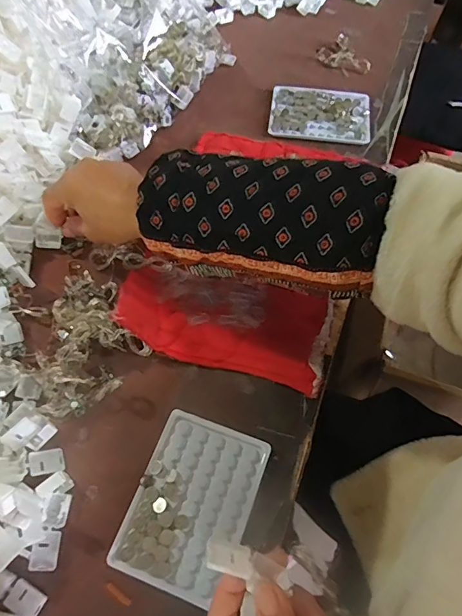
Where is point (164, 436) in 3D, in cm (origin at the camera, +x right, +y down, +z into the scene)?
(-5.9, 11.4, 38.4)

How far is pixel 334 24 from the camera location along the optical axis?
2.191 ft

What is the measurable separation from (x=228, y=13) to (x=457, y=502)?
72.6 centimetres

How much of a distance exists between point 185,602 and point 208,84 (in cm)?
60.2

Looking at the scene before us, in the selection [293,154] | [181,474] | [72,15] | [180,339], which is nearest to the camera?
[181,474]

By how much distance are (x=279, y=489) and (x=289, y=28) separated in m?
0.67

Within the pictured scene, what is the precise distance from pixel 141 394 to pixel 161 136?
13.37 inches

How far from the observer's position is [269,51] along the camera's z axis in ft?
2.12

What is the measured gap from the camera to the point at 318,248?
1.021 ft

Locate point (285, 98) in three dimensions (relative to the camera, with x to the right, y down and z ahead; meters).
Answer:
(0.073, -0.283, 0.579)

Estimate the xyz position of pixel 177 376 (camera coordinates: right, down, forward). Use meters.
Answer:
(-0.051, 0.066, 0.416)

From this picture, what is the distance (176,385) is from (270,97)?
1.371 feet

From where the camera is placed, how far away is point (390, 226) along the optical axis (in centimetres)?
29.1

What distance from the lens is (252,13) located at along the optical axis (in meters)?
0.69

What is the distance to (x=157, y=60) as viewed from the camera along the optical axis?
546mm

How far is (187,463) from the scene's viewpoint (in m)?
0.37

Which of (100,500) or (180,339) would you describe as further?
(180,339)

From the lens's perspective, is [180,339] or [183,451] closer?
[183,451]

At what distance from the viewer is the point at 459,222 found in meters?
0.26

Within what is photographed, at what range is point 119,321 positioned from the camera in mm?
394

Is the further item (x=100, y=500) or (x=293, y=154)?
(x=293, y=154)

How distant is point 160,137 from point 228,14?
27.7 centimetres

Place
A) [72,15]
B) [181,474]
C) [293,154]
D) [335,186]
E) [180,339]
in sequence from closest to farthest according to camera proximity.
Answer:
[335,186] → [181,474] → [180,339] → [293,154] → [72,15]
